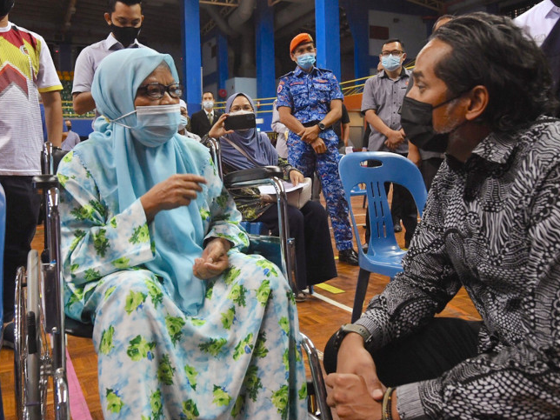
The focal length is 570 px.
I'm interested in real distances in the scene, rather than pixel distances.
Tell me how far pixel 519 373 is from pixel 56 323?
850 millimetres

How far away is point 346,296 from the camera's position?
3103 millimetres

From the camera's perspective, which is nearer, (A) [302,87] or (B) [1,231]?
(B) [1,231]

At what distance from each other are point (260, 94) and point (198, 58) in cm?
202

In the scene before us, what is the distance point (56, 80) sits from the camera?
2.37 meters

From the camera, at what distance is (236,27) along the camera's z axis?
14.4 meters

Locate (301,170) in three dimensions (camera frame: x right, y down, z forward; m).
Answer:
(0.14, -0.26, 3.71)

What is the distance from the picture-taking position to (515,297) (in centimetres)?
92

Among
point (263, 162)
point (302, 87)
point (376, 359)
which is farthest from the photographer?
point (302, 87)

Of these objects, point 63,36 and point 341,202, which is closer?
point 341,202

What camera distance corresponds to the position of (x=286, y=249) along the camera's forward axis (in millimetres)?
1468

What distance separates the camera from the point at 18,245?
222cm

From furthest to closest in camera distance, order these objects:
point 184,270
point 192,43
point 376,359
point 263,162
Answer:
point 192,43
point 263,162
point 184,270
point 376,359

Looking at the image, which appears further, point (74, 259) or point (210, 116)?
point (210, 116)

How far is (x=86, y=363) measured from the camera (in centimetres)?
236

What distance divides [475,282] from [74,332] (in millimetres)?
863

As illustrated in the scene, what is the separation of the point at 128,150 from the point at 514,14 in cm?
1216

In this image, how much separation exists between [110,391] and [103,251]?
0.33 meters

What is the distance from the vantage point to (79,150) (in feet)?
4.81

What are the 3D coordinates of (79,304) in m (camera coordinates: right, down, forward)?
(-0.45, 0.21, 1.31)

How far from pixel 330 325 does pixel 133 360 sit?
156 centimetres

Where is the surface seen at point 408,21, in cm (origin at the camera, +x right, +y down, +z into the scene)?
(315, -463, 1396)

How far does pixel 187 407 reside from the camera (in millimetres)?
1215
